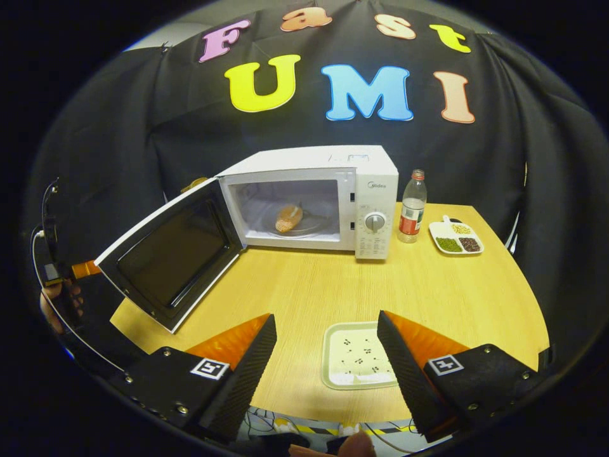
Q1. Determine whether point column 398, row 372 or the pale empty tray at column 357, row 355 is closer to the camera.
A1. point column 398, row 372

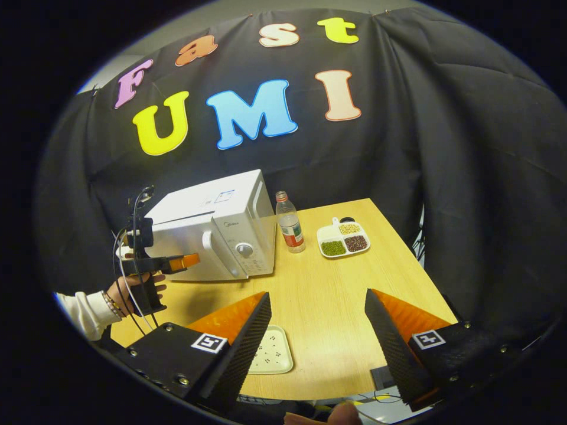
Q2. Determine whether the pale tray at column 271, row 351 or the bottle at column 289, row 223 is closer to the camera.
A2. pale tray

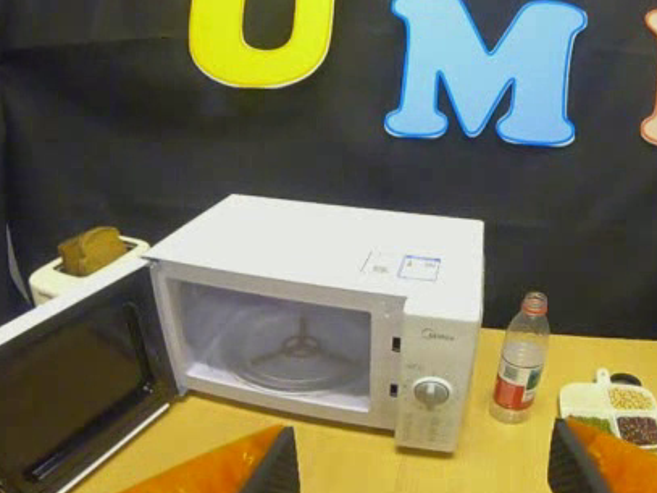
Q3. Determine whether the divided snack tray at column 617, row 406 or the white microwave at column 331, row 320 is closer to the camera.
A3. divided snack tray

